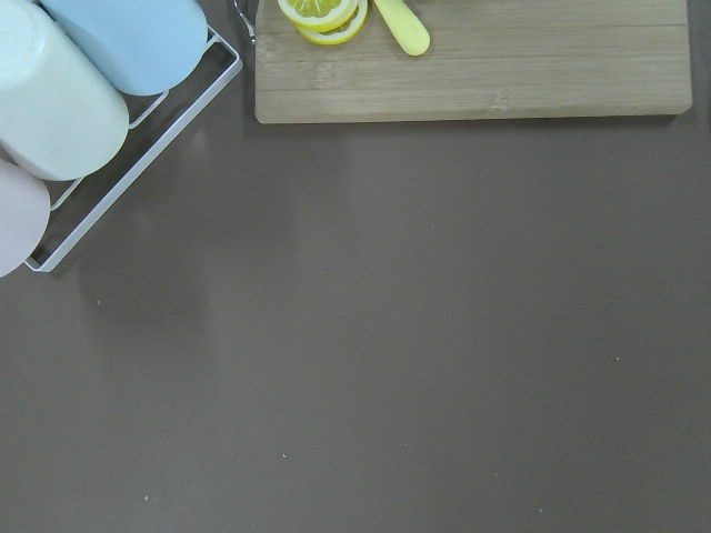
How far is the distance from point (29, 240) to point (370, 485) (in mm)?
285

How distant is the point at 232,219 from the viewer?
0.402 m

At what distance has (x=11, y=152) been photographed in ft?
0.977

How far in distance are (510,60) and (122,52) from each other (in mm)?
269

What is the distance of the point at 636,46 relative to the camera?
0.387 meters

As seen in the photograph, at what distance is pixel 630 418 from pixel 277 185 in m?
0.321

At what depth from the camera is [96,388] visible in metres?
0.397

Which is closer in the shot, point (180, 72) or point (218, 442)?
point (180, 72)

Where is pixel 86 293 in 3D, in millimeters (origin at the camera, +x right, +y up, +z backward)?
(-210, -19, -402)

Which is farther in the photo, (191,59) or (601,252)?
(601,252)

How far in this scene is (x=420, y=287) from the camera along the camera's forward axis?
0.396 metres

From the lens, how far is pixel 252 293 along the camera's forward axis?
399 mm

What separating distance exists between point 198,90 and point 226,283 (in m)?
0.153

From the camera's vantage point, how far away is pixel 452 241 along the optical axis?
1.303ft

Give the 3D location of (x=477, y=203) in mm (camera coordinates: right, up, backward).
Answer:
(93, 51, -398)

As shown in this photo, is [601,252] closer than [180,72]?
No

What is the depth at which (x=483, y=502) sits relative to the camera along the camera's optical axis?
1.265 ft

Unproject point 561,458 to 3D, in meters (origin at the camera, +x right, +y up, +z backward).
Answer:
(0.154, -0.141, -0.386)

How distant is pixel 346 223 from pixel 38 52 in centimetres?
22.0

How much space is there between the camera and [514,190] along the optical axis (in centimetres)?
39.8
